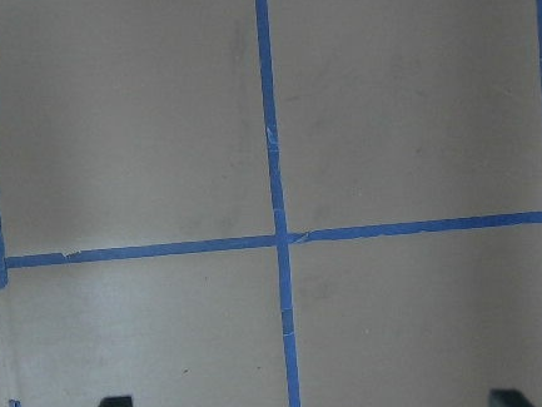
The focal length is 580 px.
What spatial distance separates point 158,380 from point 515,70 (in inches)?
16.22

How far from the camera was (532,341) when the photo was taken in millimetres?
522

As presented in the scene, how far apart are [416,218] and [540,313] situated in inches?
5.54

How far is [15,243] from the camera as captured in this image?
506mm

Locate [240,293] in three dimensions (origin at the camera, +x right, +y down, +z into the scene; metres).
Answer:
(-0.027, 0.079, 0.514)

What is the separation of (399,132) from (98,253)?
0.283 m

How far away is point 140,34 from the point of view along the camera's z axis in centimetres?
49.3

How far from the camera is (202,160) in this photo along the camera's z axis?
0.503 metres

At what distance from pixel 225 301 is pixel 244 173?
0.114 meters

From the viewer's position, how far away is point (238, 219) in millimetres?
508

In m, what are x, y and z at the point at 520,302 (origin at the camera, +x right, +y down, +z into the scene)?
(0.220, 0.088, 0.519)

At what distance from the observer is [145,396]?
1.706 ft

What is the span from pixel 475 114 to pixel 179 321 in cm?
31.4

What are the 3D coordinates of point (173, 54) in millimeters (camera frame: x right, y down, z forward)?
(-83, -127, 495)

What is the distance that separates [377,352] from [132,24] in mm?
356

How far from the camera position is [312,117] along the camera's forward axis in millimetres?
501

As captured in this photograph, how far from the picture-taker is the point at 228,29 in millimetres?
494

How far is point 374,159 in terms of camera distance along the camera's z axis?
506 mm
